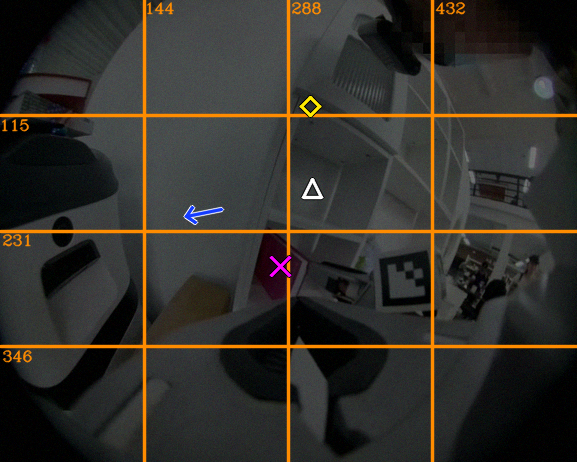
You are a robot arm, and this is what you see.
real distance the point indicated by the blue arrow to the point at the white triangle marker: 0.495 m.
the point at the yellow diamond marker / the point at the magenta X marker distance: 0.379 m.
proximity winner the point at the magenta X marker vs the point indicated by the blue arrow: The point at the magenta X marker.
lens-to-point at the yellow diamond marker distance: 0.227 m.
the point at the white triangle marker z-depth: 0.525 m.
